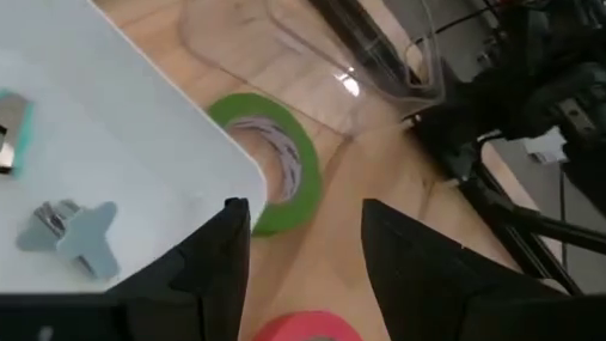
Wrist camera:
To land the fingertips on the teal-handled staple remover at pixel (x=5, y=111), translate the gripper 17 cm to the left, 0 cm up and 12 cm forward.
